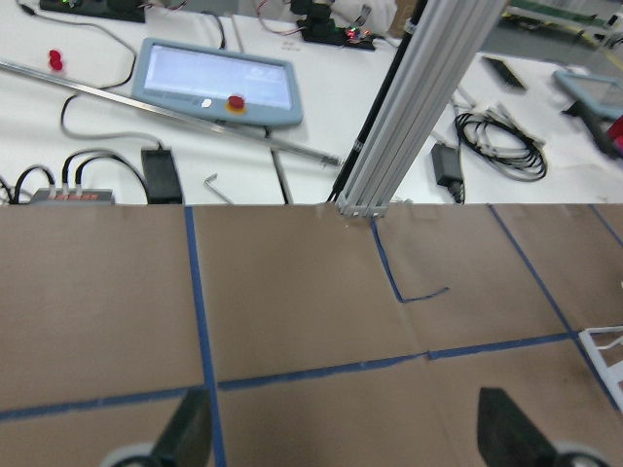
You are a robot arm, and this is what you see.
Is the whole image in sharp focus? No, the middle is fairly clear, but the dark shapes at the bottom and parts of the background are blurry.
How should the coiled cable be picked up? Grip several loops of the coil together and lift gently so it doesn't tangle or tug on anything attached.
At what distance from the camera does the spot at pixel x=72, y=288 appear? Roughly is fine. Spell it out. Forty-six centimetres.
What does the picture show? A brown work surface marked with blue lines sits in front of a white table holding cables, a tablet-like device with a red button, and a metal post, with blurry dark gripper tips at the bottom.
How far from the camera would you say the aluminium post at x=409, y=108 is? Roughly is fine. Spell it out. Forty-nine centimetres.
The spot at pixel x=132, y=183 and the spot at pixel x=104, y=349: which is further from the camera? The spot at pixel x=132, y=183.
